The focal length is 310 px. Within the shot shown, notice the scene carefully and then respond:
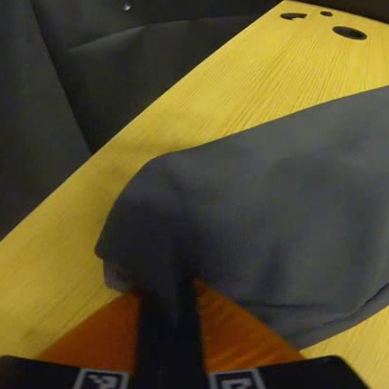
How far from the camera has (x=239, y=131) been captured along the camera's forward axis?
22.4 cm

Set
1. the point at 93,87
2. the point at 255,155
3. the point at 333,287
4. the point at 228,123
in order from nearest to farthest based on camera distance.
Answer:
the point at 333,287, the point at 255,155, the point at 228,123, the point at 93,87

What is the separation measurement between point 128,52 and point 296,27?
30.6cm

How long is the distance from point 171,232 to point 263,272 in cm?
5.5

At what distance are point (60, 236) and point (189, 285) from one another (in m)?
0.091

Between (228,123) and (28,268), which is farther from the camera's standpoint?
(228,123)

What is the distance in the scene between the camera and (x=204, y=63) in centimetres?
31.6

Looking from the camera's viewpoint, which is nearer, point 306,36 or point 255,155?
point 255,155

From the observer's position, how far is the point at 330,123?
0.219 meters

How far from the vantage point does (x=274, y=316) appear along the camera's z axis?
0.135 metres

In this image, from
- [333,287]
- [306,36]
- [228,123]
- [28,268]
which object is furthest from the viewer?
[306,36]

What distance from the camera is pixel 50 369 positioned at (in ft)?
0.225

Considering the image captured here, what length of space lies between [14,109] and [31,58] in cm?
10.7

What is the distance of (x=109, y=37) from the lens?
0.466m

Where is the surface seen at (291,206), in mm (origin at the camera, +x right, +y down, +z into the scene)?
(56, 9, 171)

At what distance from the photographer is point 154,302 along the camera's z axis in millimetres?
132

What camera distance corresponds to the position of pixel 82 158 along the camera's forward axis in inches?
23.04

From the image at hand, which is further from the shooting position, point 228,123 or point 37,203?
point 37,203

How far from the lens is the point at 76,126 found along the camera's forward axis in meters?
0.542

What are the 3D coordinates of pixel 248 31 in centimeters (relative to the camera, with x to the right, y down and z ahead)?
(8.1, -25.9, 37.2)

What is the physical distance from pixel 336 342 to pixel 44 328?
152 millimetres

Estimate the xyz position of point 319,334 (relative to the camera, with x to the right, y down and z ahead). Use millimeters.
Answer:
(62, 81, 129)

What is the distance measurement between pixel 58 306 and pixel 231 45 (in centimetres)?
36.6
